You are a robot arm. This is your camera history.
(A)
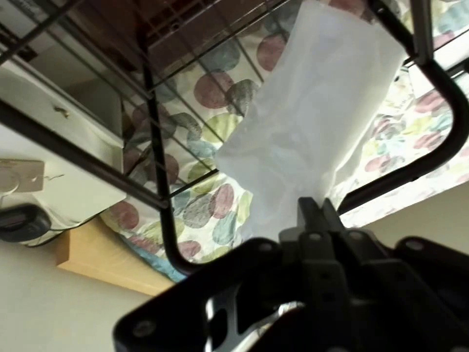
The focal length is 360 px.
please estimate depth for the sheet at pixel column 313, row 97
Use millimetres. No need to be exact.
162 millimeters

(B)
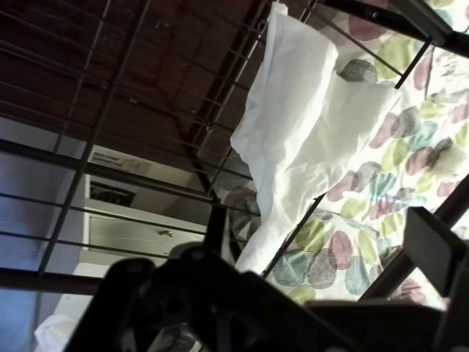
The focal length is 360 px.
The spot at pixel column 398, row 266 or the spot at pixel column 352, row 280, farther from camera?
The spot at pixel column 352, row 280

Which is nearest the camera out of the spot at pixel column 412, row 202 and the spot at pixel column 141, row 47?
The spot at pixel column 141, row 47

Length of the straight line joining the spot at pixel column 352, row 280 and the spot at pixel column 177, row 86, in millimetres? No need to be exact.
976 millimeters

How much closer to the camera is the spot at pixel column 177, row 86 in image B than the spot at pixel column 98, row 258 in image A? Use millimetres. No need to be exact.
677 millimeters

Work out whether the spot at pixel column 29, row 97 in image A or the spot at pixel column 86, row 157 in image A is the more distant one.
The spot at pixel column 29, row 97 in image A

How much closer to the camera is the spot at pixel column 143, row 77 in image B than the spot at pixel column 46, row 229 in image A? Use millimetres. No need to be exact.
526 millimeters

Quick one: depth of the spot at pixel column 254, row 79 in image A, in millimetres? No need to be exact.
1174 millimeters

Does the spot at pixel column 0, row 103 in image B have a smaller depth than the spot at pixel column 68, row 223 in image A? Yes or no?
Yes

